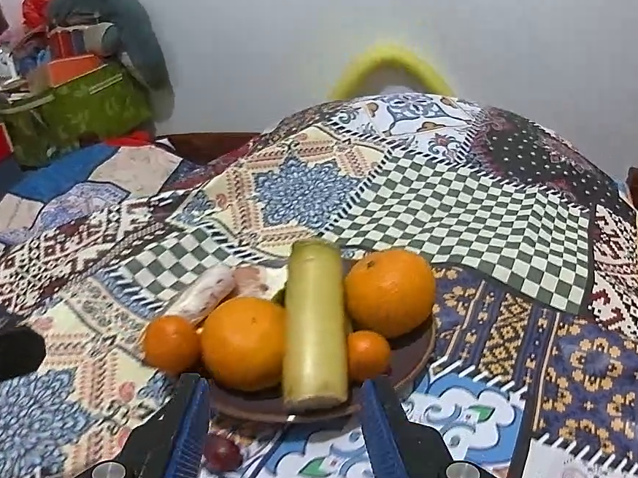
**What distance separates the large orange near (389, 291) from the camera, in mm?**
approximately 291 millimeters

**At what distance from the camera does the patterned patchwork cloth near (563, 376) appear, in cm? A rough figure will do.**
approximately 27 centimeters

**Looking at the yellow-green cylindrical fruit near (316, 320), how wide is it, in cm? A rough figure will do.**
approximately 3 centimeters

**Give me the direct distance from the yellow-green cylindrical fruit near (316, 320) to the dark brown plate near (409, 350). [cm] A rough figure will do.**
approximately 8 centimeters

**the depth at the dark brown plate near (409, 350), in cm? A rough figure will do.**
approximately 29 centimeters

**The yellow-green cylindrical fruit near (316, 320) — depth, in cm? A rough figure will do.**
approximately 26 centimeters

